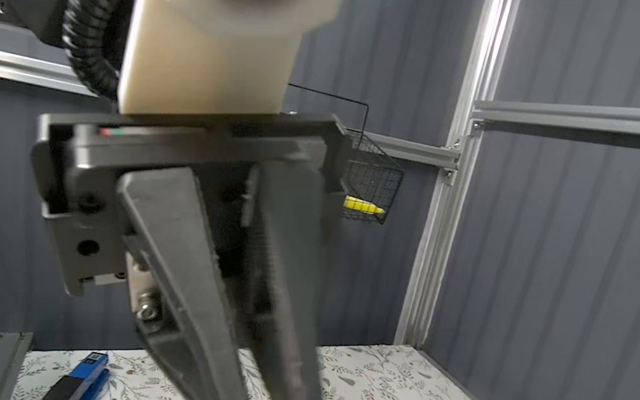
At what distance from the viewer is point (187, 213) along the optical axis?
116mm

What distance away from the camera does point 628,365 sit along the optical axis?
22.78 inches

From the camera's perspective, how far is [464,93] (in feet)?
2.806

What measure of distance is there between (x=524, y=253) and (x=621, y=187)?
0.555 feet

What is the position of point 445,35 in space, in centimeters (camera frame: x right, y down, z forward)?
(22.1, -27.1, 83.0)

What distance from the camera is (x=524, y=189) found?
2.486 ft

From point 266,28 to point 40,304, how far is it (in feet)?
2.335

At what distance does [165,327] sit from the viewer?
0.135 metres

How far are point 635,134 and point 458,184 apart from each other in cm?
30.0

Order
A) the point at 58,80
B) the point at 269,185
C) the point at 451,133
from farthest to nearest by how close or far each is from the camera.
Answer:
the point at 451,133
the point at 58,80
the point at 269,185

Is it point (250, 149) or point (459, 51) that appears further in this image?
point (459, 51)

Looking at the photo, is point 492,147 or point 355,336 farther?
point 355,336

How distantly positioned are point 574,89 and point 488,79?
169 mm

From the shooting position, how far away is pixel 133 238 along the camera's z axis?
12.3cm

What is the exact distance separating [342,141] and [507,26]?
0.786 meters

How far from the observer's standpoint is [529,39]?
2.586 ft

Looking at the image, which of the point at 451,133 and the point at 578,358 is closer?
the point at 578,358

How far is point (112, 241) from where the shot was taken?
0.145m

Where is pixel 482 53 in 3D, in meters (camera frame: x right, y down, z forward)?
(0.289, -0.241, 0.836)

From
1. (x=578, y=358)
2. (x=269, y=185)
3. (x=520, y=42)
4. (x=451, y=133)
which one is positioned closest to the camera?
(x=269, y=185)

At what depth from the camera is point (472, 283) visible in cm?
83.2

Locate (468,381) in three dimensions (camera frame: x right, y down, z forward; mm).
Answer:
(281, 330, 809)

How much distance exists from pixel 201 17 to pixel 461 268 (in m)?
0.838
